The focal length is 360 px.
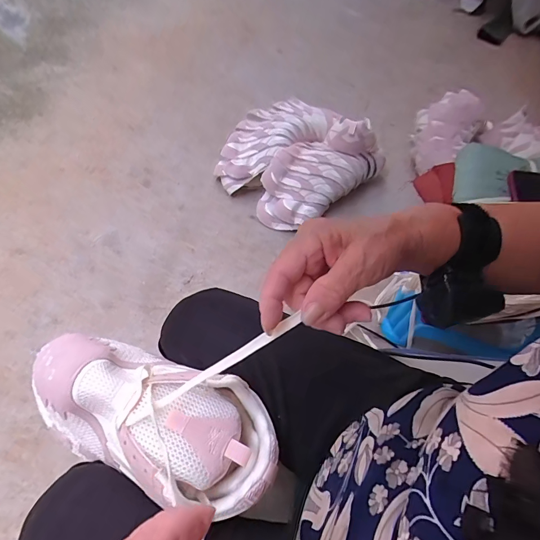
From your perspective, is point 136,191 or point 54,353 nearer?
point 54,353

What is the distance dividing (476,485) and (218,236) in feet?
2.736

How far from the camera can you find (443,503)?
0.216 m

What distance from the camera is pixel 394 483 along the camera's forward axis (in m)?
0.282

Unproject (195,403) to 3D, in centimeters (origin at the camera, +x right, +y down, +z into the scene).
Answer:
(-7.0, 12.6, 34.0)

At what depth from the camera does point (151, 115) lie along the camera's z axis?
3.925 ft

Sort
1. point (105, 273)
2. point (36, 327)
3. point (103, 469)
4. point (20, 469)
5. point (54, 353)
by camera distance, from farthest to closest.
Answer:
point (105, 273)
point (36, 327)
point (20, 469)
point (54, 353)
point (103, 469)

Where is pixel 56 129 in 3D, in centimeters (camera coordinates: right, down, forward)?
(-67.7, -44.4, 114.4)

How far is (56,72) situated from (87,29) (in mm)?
264

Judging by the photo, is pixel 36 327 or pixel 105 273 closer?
pixel 36 327

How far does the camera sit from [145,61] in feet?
4.168

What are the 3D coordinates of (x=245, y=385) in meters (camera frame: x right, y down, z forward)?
(-0.024, 0.114, 0.356)

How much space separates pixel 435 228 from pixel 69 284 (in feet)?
2.890

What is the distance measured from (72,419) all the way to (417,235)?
1.168 ft

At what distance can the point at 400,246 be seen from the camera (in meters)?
0.252

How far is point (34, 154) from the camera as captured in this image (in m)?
1.108

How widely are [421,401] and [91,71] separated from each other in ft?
4.966

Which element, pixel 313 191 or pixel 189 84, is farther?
pixel 189 84

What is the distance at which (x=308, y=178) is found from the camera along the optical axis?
96.5 centimetres

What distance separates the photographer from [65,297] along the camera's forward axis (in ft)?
2.877

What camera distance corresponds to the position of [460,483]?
0.709 feet

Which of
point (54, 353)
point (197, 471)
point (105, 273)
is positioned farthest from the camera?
point (105, 273)

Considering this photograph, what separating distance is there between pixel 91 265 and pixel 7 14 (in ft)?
4.317
